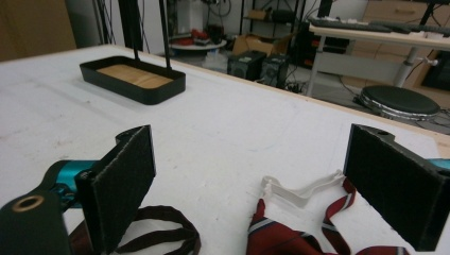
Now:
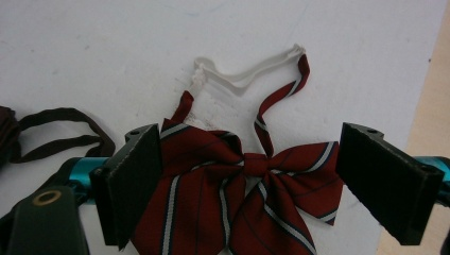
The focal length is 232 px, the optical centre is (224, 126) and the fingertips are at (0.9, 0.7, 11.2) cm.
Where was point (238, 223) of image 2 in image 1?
out of view
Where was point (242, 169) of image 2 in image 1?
out of view
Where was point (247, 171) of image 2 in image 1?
out of view
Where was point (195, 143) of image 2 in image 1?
[280, 238]
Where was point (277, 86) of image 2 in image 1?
[333, 199]
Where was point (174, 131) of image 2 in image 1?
[261, 225]
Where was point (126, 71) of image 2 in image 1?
[206, 185]
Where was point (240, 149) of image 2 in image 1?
[319, 247]
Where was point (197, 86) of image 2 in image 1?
[268, 197]
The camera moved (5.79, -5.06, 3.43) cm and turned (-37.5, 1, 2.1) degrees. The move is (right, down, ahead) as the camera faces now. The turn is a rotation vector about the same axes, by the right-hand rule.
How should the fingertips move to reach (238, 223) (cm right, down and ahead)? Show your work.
In image 1: out of view, so can't triangulate
Depth by eye ≈ 14.6 cm
Right of the camera = (x - centre x) · depth / focal length = (238 - 224) · 14.6 / 232 = 0.9 cm
Down from the camera = (y - centre y) · depth / focal length = (223 - 126) · 14.6 / 232 = 6.1 cm
From the fingertips = (right, down, depth) - fingertips = (0.9, 6.1, 14.6) - (0.9, 0.7, 11.2) = (0.0, 5.4, 3.4) cm
Between the fingers? no
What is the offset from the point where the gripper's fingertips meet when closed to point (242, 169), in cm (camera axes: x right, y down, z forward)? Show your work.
In image 1: out of view, so can't triangulate
Depth by eye ≈ 15.6 cm
Right of the camera = (x - centre x) · depth / focal length = (242 - 224) · 15.6 / 232 = 1.2 cm
Down from the camera = (y - centre y) · depth / focal length = (169 - 126) · 15.6 / 232 = 2.9 cm
From the fingertips = (right, down, depth) - fingertips = (1.2, 2.9, 15.6) - (0.9, 0.7, 11.2) = (0.3, 2.2, 4.4) cm
Between the fingers? no
